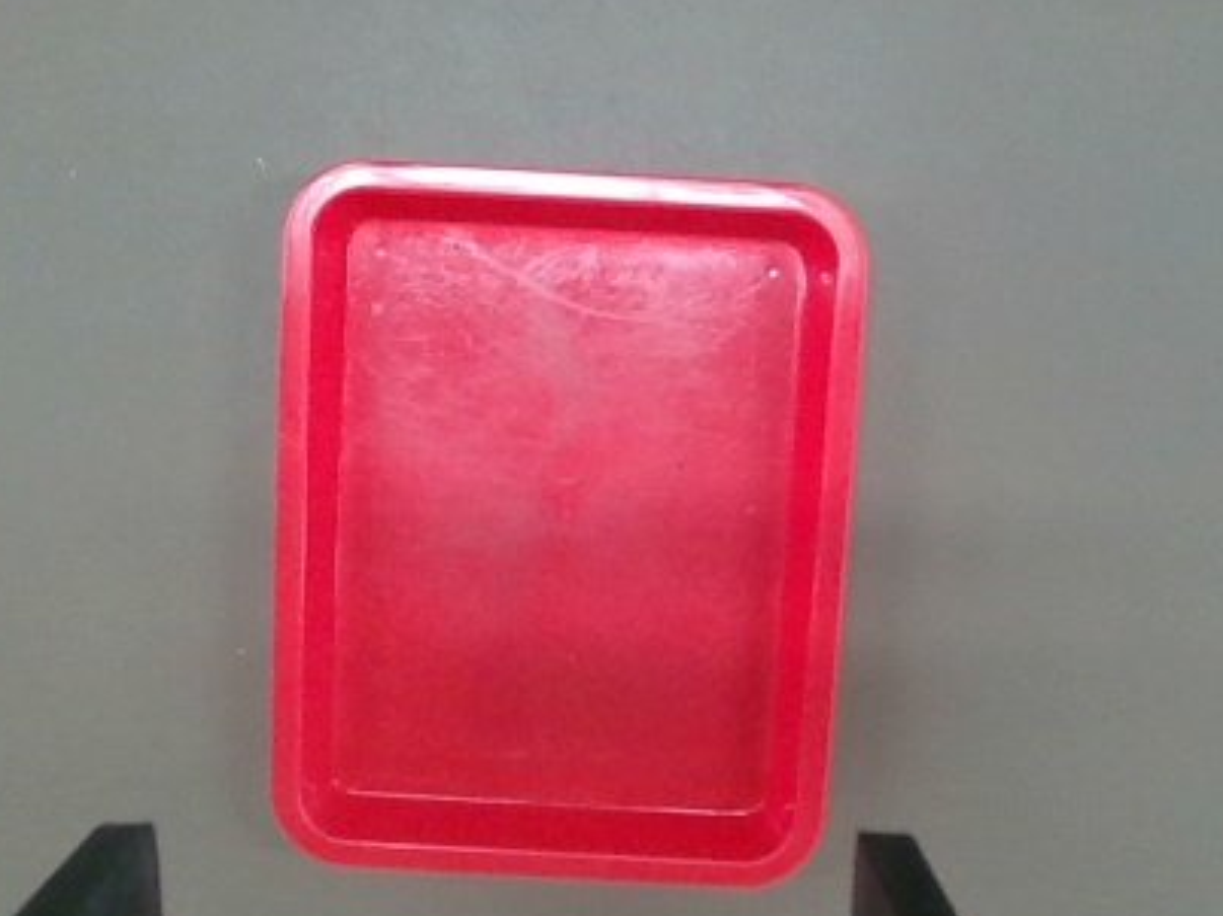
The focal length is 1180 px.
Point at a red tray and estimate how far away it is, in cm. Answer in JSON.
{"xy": [567, 394], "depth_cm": 56.7}
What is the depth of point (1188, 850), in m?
0.591
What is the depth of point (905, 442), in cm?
57.0
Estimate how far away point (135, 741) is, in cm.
59.0
